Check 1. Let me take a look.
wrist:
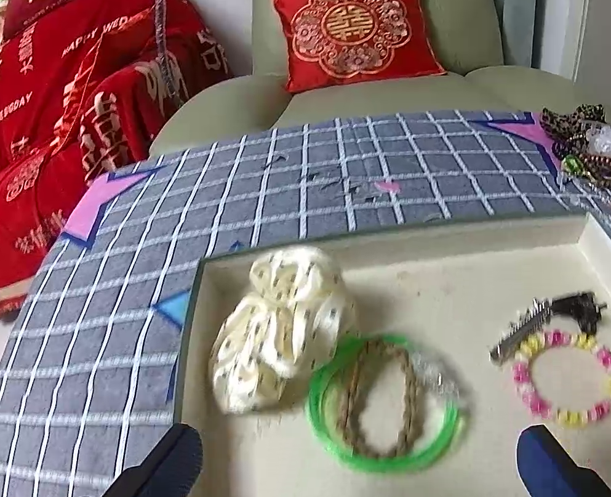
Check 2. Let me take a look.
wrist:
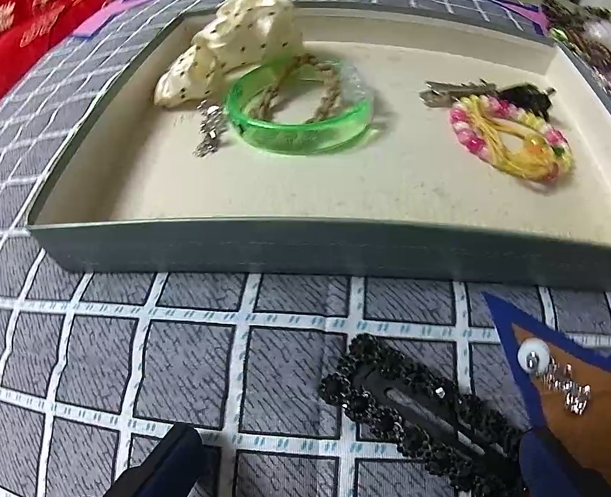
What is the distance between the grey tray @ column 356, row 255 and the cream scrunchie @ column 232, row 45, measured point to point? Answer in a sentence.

That's roughly 0.131 metres.

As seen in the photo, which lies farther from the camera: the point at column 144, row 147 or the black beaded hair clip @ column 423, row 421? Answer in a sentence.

The point at column 144, row 147 sits farther back.

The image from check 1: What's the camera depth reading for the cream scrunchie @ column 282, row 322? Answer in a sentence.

I'd estimate 0.178 metres.

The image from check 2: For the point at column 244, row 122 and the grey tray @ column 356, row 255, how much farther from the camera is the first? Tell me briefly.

0.046 metres more distance.

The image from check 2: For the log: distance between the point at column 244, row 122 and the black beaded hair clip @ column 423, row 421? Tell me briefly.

About 0.149 metres apart.

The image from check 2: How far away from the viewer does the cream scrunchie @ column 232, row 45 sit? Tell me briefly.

0.175 metres, roughly.

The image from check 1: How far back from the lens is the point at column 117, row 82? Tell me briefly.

0.763 metres.

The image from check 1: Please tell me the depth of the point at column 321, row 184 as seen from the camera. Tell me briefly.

About 0.353 metres from the camera.

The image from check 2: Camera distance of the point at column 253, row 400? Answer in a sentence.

The point at column 253, row 400 sits about 0.116 metres away.

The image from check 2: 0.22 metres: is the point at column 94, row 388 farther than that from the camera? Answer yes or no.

No

